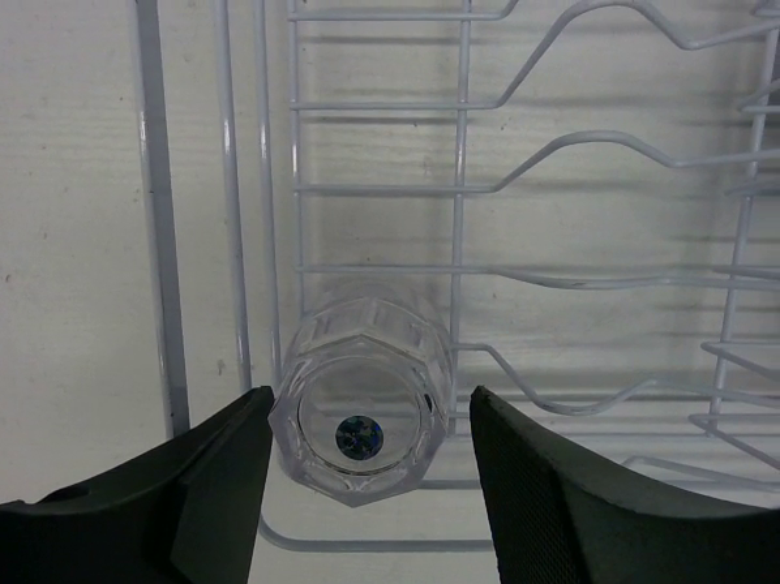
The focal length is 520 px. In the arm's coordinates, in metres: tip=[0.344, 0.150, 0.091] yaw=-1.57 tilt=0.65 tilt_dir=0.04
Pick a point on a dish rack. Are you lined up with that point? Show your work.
Dish rack: at (732, 416)
Where the gripper would land if lowered vertically: (368, 382)
Gap right in the picture ≈ 0.170 m
Gap up in the picture ≈ -0.048 m
Picture right, in the arm's axes = (cos(yaw), sin(yaw)) = (cos(-1.57), sin(-1.57)) = (0.001, -1.000)
Picture up, in the arm's axes = (-sin(yaw), cos(yaw)) = (1.000, 0.001)
Move = gap right × picture right + gap up × picture up = 0.170 × (0.001, -1.000) + (-0.048) × (1.000, 0.001) = (-0.048, -0.170) m
Target = tip + move = (0.344, 0.150) + (-0.048, -0.170) = (0.296, -0.020) m
Length of the move = √((-0.048)² + (-0.170)²) = 0.177 m
Lined up (within 0.02 m)? 0.177 ≥ 0.02, so no
